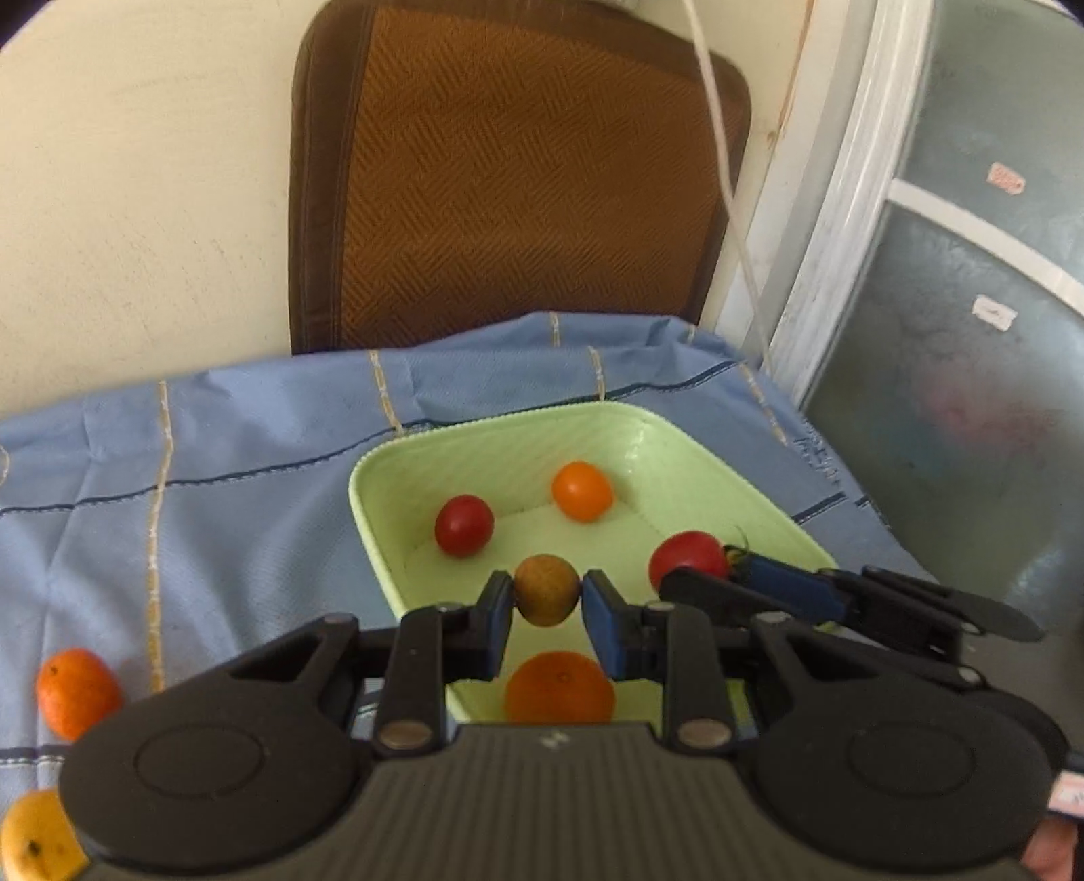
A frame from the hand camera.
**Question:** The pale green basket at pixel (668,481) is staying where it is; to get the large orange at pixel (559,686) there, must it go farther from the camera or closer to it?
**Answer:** farther

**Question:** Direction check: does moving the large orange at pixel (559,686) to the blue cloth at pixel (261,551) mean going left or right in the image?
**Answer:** left

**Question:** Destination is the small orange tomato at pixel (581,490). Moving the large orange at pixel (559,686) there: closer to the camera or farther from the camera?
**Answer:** farther

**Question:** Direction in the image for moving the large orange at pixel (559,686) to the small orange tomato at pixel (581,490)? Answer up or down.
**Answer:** up

